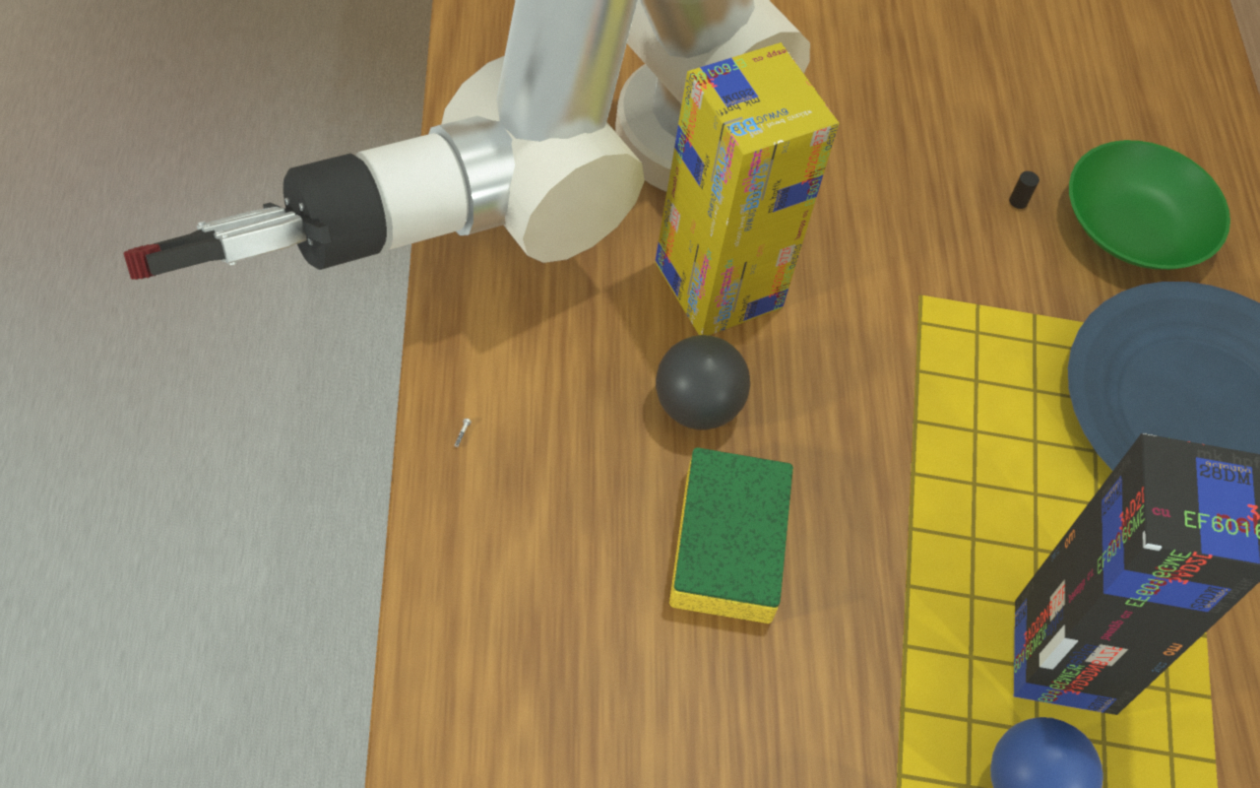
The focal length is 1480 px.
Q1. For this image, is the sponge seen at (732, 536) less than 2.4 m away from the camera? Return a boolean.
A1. true

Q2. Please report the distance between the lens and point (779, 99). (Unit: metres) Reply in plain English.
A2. Looks like 0.955 m.

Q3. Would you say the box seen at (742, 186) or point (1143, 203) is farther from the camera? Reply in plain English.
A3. Probably point (1143, 203).

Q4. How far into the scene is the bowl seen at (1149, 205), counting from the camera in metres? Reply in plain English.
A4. About 1.208 m.

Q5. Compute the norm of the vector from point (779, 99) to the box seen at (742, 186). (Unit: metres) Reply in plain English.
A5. I'd say 0.060 m.

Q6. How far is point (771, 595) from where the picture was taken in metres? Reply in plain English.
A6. About 0.963 m.

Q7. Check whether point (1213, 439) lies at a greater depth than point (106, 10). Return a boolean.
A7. false

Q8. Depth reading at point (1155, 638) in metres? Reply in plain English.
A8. I'd say 0.872 m.

